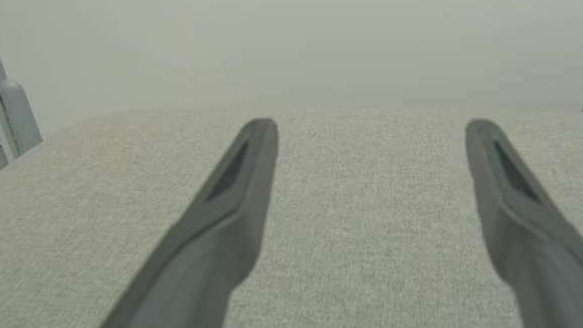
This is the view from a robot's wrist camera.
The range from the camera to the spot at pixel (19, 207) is 39 cm.
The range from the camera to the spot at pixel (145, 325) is 7 cm.
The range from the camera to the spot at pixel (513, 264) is 7 cm.
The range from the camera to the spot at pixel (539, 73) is 66 cm.
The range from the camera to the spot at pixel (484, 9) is 64 cm.
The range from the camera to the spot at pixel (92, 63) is 88 cm.
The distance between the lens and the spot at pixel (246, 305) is 27 cm.
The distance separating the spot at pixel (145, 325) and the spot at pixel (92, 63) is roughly 89 cm.
